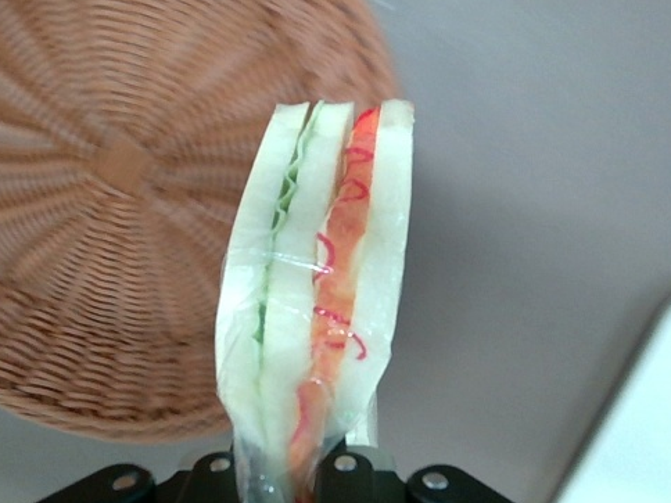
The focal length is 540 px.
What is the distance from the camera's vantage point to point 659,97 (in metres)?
0.279

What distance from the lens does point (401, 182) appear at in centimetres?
15.2

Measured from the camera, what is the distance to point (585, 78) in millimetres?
279

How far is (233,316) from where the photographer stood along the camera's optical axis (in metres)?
0.134

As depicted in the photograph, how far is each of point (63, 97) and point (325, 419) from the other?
0.818 feet

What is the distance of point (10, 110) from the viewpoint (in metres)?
0.293

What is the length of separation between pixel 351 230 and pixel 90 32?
0.710 ft

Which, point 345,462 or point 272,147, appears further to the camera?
point 272,147

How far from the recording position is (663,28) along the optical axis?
0.270 metres

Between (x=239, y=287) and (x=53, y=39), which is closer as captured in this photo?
(x=239, y=287)

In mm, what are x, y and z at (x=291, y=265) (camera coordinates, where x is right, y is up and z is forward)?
(-11, -4, 138)

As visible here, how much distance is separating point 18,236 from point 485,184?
0.883ft

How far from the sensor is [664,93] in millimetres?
278

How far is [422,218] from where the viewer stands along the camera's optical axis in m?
0.305

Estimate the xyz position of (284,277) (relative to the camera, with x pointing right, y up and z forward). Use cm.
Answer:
(-1.3, -0.7, 13.7)

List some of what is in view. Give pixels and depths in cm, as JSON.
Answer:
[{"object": "sandwich", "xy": [315, 299], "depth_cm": 13.5}, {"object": "basket", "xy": [72, 187], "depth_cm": 30.3}]

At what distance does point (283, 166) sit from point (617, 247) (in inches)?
9.02

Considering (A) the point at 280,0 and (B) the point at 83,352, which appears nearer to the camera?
(A) the point at 280,0
